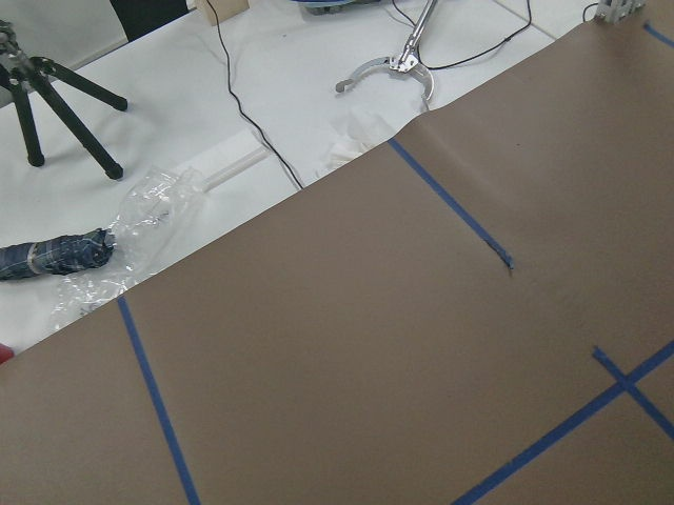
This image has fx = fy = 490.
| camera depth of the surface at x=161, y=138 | 35.4 inches |
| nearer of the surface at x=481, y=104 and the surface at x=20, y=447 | the surface at x=20, y=447 |
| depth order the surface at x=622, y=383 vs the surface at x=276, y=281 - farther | the surface at x=276, y=281 |
